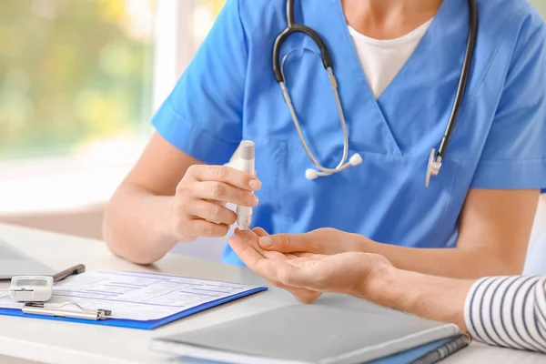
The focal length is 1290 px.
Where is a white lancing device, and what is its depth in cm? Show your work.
Pixel: (250, 170)
Edges: (243, 230), (247, 140)
Apparent size = sqrt((247 - 243)^2 + (230 - 140)^2) = 90 px
Real size ≈ 10.3 cm
Distance from the camera = focal length * real size / apparent size = 1290 * 10.3 / 90 = 147.6 cm
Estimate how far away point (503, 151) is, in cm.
170.6
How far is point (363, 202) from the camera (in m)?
1.715
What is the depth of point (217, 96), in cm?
174.2
